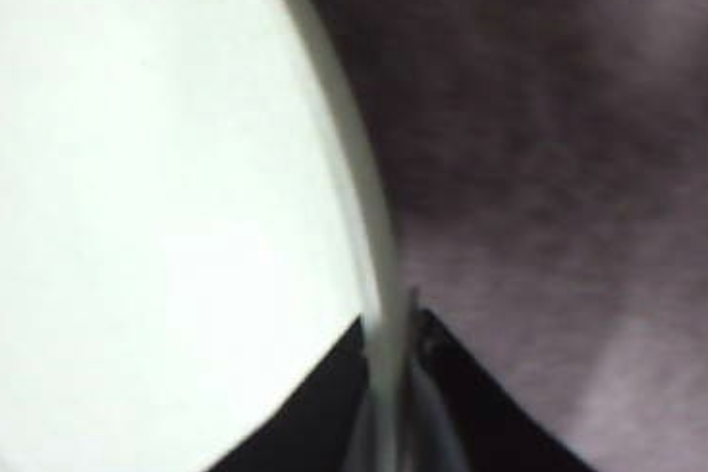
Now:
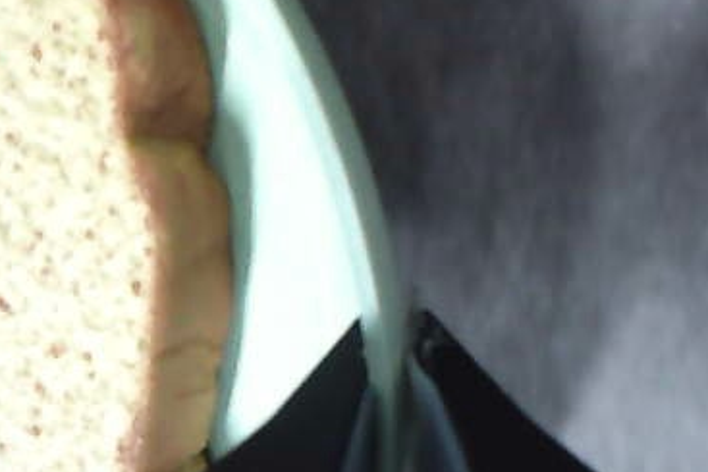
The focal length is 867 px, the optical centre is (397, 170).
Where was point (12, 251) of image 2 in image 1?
out of view
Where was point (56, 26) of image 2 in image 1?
out of view
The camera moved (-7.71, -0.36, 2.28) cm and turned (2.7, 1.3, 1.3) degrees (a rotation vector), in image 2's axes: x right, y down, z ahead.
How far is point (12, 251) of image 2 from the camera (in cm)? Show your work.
Same point in image 1: out of view, so can't triangulate
Estimated depth ≈ 14.9 cm
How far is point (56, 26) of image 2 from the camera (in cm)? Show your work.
Same point in image 1: out of view, so can't triangulate
Estimated depth ≈ 13.7 cm
